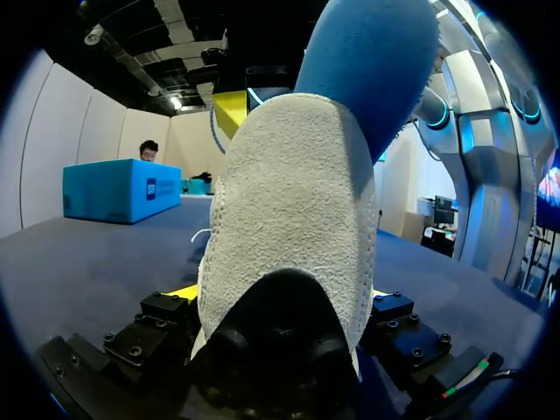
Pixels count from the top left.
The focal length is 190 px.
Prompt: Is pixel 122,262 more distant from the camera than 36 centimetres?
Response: No.

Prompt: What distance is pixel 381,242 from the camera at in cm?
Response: Around 35 centimetres.

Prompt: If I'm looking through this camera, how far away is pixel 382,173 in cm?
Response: Around 243 centimetres.

